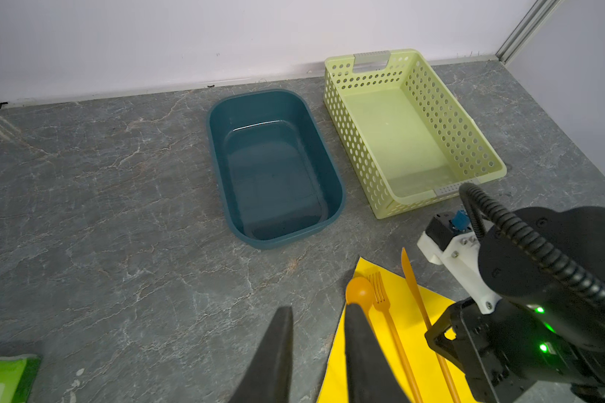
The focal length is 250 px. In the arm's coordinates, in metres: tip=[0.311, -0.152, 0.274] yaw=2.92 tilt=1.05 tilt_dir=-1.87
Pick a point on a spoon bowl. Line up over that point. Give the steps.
Spoon bowl: at (360, 290)
Where the gripper would land: (283, 345)
Offset right in the image ~ 0.098 m
Offset up in the image ~ 0.058 m
Image right, in the arm's axes = (cos(yaw), sin(yaw)) = (cos(2.92), sin(2.92)) = (-0.976, 0.220)
Image up, in the arm's axes = (-sin(yaw), cos(yaw)) = (-0.220, -0.976)
Move = offset right * image right + offset up * image up = 0.098 * (-0.976, 0.220) + 0.058 * (-0.220, -0.976) = (-0.108, -0.035) m
Goal = tip + move = (0.311, -0.152) + (-0.108, -0.035) = (0.203, -0.187) m
Length of the move = sqrt((-0.108)**2 + (-0.035)**2) = 0.114 m
Lined up before moving (within 0.02 m)? 0.114 >= 0.02, so no
